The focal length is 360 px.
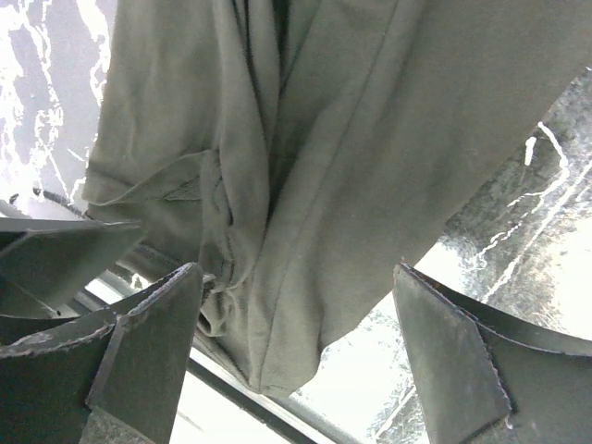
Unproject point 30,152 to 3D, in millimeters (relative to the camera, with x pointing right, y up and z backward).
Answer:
(-210, 58, -279)

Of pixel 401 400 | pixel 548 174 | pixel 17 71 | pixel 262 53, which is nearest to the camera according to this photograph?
pixel 548 174

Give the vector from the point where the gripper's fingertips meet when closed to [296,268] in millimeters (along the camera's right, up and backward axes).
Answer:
(0, -3, -44)

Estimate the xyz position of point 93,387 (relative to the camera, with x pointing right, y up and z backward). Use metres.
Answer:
(-0.041, -0.032, -0.072)

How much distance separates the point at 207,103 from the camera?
7.97 inches

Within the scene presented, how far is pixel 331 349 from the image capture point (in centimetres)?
22.3

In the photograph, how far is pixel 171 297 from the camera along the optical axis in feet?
0.377

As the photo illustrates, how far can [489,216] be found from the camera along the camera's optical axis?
163mm

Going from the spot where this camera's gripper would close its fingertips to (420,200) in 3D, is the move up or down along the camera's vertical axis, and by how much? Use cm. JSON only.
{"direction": "up", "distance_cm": 3.1}

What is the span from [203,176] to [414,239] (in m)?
0.117

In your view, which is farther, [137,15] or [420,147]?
[137,15]

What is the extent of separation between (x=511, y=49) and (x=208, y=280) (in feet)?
0.598

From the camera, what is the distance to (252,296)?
20.3cm

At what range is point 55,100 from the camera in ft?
0.823

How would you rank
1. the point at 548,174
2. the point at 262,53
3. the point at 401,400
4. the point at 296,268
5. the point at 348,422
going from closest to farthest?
the point at 548,174 → the point at 262,53 → the point at 296,268 → the point at 401,400 → the point at 348,422

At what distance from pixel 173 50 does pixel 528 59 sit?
174 millimetres

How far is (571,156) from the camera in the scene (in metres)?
0.144

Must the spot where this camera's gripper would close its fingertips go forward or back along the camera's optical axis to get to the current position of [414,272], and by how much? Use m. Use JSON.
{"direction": "back", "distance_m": 0.018}

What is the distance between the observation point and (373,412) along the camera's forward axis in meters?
0.225

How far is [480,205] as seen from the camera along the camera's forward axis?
16.3 centimetres

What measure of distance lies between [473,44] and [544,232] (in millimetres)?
85

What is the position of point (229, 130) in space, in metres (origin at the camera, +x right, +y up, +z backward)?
(-0.035, 0.047, -0.179)

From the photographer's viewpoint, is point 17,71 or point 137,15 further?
point 17,71

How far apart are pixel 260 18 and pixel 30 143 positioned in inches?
8.81

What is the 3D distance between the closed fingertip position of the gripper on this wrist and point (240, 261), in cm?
5.8

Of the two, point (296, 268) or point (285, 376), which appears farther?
point (285, 376)

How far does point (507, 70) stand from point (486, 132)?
2.5cm
